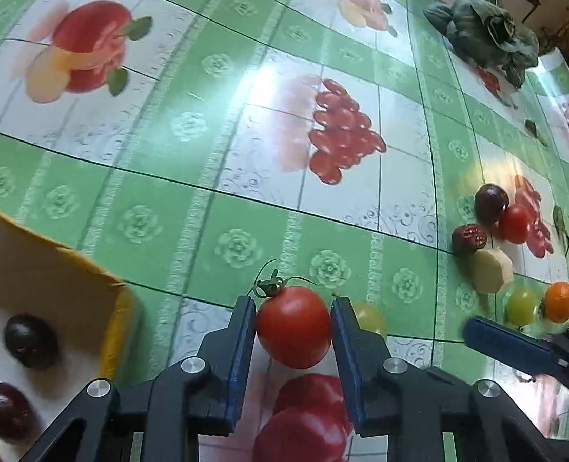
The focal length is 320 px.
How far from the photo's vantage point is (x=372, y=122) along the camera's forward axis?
8.47 inches

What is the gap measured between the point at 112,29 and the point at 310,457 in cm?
28.4

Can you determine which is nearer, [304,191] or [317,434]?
[317,434]

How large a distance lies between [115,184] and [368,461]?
20.1 centimetres

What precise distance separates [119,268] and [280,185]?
0.319 feet

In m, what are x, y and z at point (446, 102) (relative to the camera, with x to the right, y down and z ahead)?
(0.154, -0.124, 0.258)

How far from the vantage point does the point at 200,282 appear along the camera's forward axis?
147mm

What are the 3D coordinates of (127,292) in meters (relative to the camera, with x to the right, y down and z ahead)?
(-0.054, 0.021, 0.097)

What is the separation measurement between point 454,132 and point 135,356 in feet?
0.943

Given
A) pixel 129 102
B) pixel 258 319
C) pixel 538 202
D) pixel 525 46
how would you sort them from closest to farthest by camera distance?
pixel 258 319 → pixel 129 102 → pixel 538 202 → pixel 525 46

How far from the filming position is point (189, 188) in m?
0.163

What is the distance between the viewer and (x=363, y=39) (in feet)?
0.846

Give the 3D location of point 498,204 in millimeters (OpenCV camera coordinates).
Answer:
(159, -20, 196)

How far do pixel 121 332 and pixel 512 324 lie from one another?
0.794 feet

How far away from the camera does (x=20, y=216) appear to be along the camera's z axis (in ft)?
0.429

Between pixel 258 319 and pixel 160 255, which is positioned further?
pixel 160 255

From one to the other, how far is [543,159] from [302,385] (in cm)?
38.7

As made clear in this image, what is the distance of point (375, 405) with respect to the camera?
6.8 centimetres

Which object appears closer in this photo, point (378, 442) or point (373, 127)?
point (378, 442)

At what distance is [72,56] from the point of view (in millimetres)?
150

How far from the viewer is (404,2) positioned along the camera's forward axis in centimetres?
31.5

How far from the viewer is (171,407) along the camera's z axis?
62 mm

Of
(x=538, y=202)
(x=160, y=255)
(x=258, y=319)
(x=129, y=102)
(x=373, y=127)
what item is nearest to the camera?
(x=258, y=319)
